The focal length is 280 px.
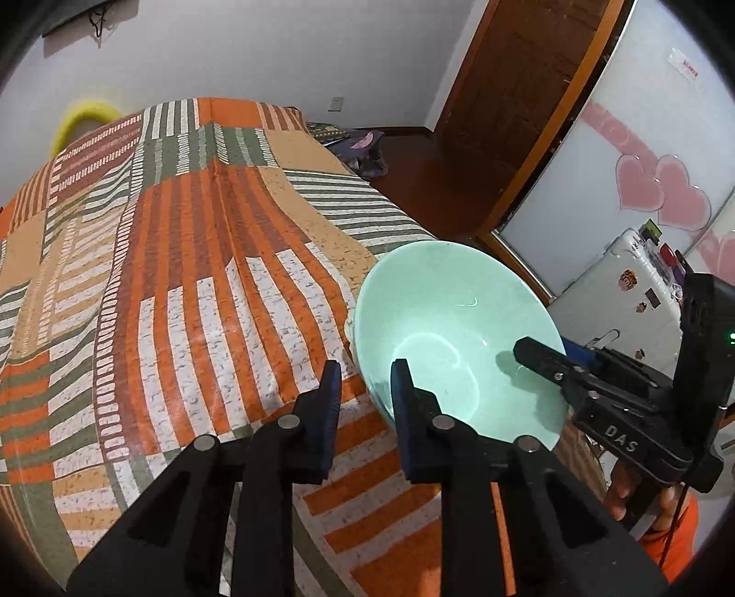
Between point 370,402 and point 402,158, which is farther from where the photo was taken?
point 402,158

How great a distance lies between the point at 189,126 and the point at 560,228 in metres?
1.21

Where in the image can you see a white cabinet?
(615,294)

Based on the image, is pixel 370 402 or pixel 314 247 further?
pixel 314 247

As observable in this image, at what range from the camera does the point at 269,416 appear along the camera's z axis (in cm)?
13.2

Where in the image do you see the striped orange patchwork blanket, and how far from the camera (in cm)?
[183,276], 17.2 cm

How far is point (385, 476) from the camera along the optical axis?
125mm

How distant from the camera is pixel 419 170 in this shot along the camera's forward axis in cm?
154.7

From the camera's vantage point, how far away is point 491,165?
156.6 centimetres

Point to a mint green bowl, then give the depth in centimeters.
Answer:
[454, 339], 18.8 centimeters

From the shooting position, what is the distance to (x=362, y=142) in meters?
1.12

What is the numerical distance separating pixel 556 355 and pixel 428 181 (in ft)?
5.05

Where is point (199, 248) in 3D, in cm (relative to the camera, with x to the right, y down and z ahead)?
(-13.4, -3.9, 19.3)

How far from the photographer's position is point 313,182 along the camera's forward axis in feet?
1.09

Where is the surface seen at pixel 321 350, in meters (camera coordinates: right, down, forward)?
(-0.027, 0.030, 0.157)

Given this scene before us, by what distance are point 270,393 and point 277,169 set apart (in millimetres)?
288

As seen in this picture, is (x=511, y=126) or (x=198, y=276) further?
(x=511, y=126)

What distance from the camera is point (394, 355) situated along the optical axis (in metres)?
0.17

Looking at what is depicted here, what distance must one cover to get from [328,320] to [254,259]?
0.07 m

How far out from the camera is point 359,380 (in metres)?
0.15
